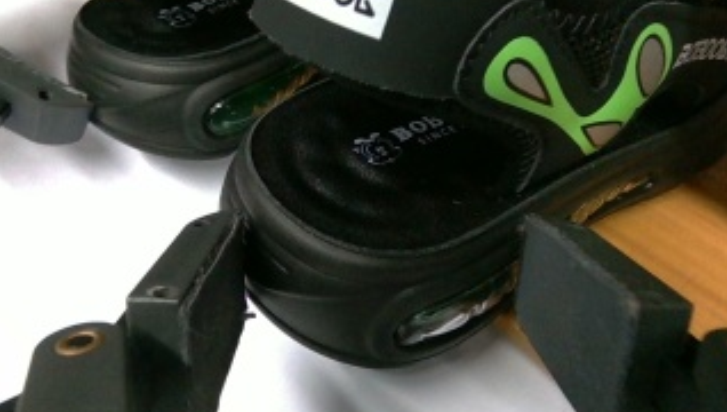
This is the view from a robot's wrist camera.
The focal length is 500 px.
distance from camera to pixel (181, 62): 5.5 inches
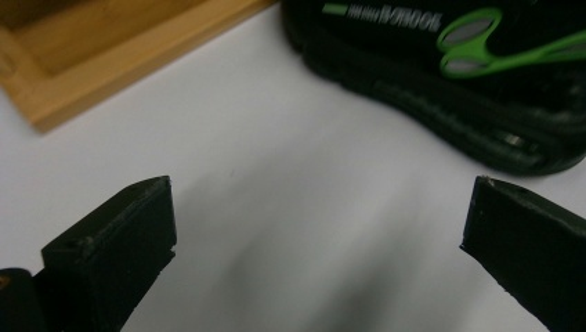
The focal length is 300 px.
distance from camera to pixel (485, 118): 5.4 inches
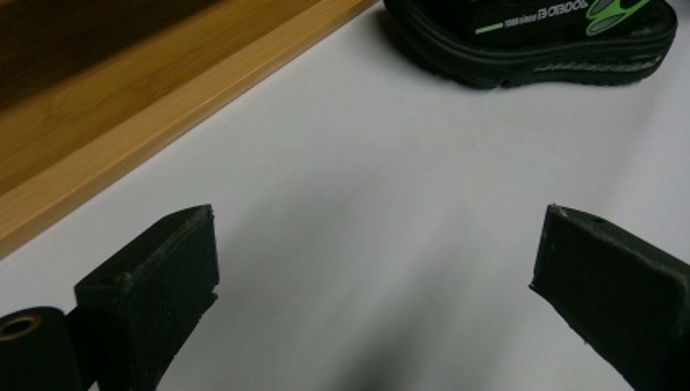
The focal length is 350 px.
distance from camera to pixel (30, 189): 6.2 inches
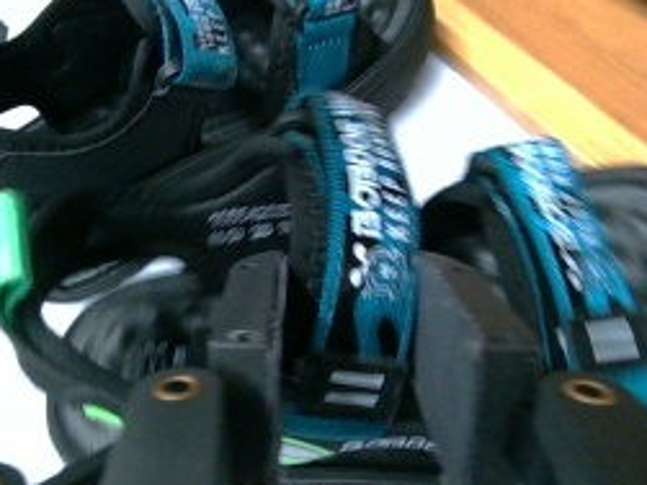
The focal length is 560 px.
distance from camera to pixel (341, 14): 7.1 inches
